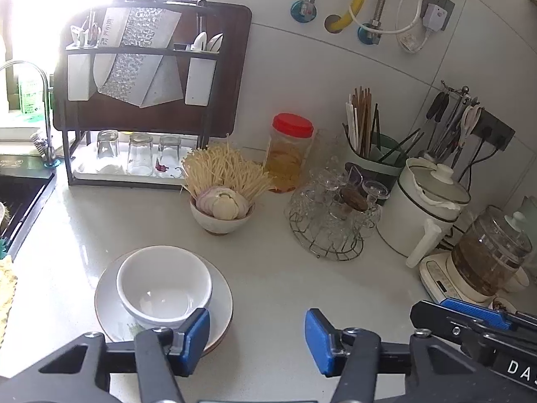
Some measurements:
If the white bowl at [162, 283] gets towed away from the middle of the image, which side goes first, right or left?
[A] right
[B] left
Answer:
B
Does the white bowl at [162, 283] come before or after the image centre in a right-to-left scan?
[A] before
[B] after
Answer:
B
